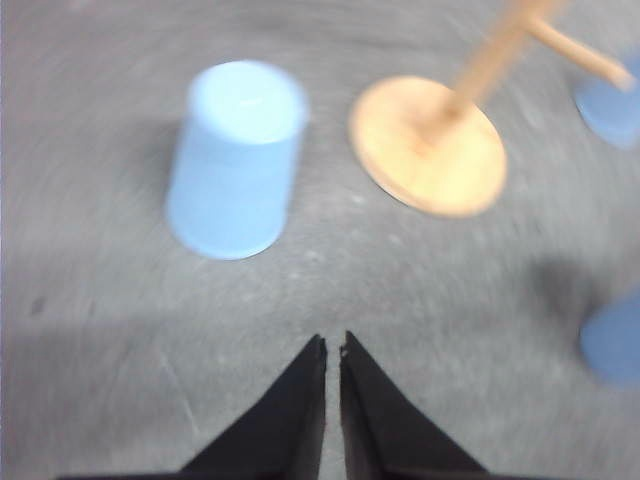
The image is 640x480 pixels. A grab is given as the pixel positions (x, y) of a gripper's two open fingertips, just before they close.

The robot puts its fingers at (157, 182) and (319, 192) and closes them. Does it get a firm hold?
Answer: No

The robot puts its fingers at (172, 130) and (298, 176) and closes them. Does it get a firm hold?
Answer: Yes

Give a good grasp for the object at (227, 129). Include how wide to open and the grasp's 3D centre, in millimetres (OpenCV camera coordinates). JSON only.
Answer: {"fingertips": [[163, 132], [310, 163]], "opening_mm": 85, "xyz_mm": [-54, -53, 266]}

